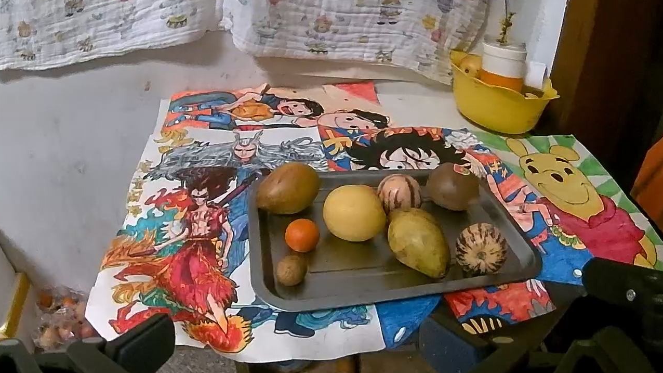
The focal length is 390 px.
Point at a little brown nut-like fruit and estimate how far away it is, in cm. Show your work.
Position in the image: (291, 270)
Endpoints: (288, 286), (294, 253)
Span in the image = √((294 − 288)² + (286 − 253)²) = 34 px
True span ≈ 3.0 cm
Depth = focal length × true span ÷ span in the image = 390 × 3.0 ÷ 34 = 34.4 cm
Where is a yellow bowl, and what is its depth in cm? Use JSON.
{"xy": [502, 105], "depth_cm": 54.9}
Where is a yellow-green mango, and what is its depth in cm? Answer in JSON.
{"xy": [419, 244], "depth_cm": 33.9}
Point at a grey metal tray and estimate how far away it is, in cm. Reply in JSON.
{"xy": [398, 287], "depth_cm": 34.7}
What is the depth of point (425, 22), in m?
0.593
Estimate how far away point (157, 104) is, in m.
0.676
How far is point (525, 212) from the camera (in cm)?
42.0
